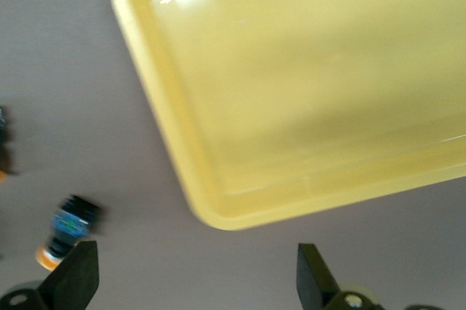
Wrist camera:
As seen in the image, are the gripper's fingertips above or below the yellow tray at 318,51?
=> below
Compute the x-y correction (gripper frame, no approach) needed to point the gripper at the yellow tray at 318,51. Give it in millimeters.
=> 98 millimeters to the right; 109 millimeters up
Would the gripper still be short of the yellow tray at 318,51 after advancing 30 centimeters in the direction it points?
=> no
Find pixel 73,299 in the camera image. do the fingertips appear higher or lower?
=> higher
